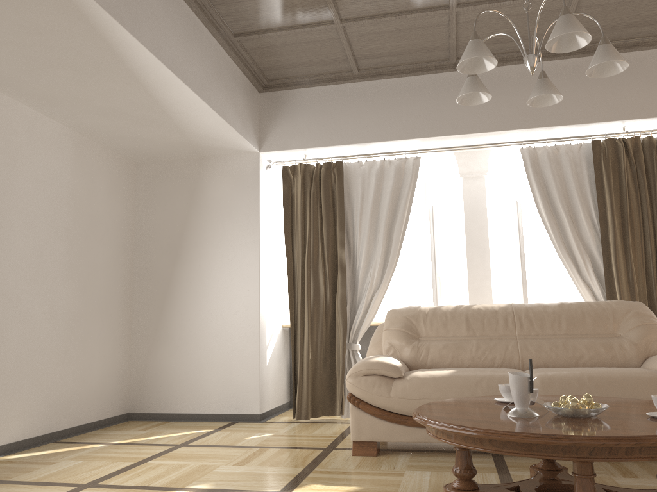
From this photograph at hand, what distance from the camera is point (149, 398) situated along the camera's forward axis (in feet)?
16.1

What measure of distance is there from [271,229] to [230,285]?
0.68m

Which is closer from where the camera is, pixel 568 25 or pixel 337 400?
pixel 568 25

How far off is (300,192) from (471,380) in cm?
237

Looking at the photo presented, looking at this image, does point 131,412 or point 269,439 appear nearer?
point 269,439

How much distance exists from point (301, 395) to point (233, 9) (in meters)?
3.01

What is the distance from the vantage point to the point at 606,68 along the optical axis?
2493 millimetres

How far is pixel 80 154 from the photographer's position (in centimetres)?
447

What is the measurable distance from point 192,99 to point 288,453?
2389 mm

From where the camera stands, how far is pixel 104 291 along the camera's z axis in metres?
4.68

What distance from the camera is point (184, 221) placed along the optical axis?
5.08 metres

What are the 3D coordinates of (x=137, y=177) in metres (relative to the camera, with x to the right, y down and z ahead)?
(-1.76, -0.63, 5.24)

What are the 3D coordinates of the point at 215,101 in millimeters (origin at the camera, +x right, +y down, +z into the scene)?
(-815, -1041, 4093)

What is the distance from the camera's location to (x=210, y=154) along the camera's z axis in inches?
199

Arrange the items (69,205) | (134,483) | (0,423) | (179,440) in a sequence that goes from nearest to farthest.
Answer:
(134,483) < (0,423) < (179,440) < (69,205)

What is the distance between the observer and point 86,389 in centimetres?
439

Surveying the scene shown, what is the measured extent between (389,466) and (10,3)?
300cm

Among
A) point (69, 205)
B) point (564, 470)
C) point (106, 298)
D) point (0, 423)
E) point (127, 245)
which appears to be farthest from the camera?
point (127, 245)

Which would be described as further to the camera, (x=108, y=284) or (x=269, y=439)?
(x=108, y=284)

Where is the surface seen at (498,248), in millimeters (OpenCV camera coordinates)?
(1594, 21, 5345)

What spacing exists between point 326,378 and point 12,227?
8.56 feet

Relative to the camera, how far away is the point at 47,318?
13.2ft

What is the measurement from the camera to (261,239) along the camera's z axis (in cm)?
495
